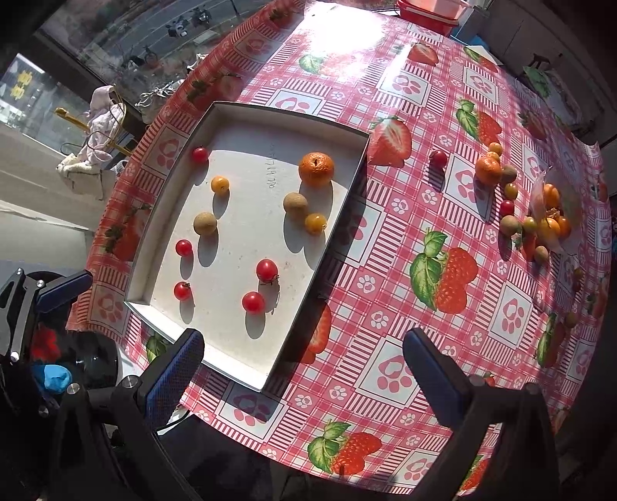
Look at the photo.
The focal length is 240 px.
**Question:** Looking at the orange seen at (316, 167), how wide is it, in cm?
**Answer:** I'd estimate 3.6 cm.

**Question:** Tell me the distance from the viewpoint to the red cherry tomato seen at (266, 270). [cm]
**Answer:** Looks like 23.1 cm.

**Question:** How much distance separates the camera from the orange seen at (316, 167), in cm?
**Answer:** The camera is 22.1 cm from the orange seen at (316, 167).

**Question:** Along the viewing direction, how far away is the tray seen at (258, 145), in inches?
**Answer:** It's roughly 10.4 in from the lens.

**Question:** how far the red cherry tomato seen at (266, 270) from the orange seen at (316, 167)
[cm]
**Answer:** approx 11.2 cm

